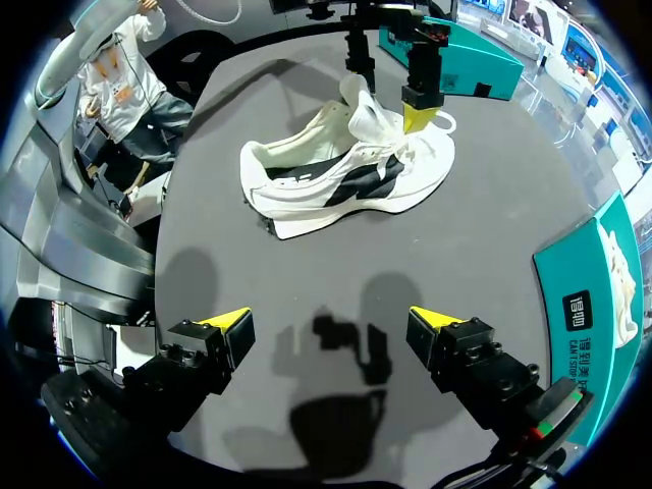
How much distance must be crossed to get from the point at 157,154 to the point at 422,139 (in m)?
1.268

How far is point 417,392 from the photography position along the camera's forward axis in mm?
189

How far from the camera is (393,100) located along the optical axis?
1.221ft

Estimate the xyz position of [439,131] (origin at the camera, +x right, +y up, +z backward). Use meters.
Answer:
(0.155, 0.144, -0.246)

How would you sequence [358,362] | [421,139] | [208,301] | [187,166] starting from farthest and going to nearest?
[187,166]
[208,301]
[421,139]
[358,362]

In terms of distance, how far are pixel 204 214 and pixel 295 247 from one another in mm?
176

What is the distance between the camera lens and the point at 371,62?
175 mm

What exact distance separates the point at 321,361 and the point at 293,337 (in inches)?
1.69

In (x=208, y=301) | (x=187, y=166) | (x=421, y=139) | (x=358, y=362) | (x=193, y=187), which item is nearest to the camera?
(x=358, y=362)

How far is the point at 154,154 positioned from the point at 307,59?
949 mm

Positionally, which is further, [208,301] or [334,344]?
[208,301]

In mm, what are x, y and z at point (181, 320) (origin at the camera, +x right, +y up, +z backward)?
(-220, -128, -252)

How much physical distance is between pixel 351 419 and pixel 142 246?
744mm

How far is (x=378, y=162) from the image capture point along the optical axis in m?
0.216

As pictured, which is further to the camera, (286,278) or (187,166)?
(187,166)

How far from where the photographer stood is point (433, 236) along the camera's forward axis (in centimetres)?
25.9

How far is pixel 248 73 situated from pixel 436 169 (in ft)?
2.111

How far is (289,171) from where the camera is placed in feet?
0.879

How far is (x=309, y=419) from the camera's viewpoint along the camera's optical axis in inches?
7.48

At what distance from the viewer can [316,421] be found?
0.617 ft

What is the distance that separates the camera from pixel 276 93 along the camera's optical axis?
0.428 m

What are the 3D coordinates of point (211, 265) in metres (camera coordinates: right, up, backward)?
(-0.170, -0.044, -0.281)
